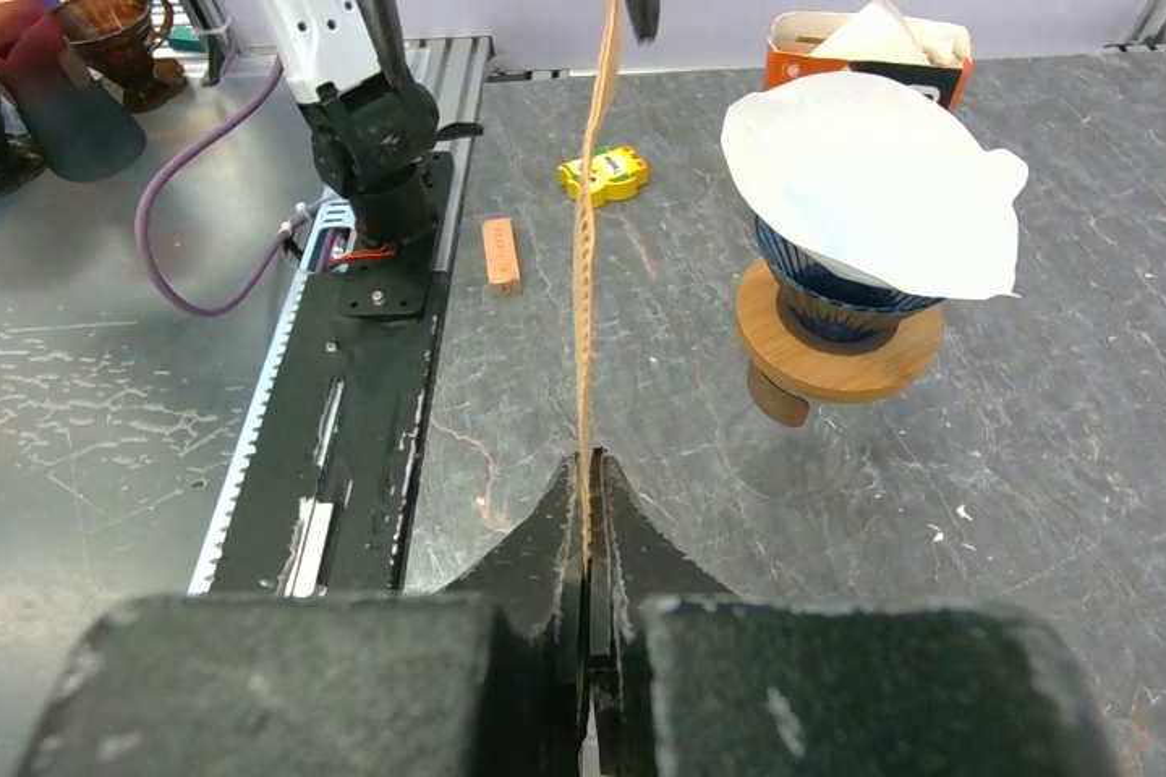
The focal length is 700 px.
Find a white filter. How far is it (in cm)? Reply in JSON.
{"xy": [872, 180], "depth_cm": 26.1}
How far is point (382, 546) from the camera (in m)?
0.445
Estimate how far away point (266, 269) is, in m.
0.587
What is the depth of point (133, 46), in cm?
69.4
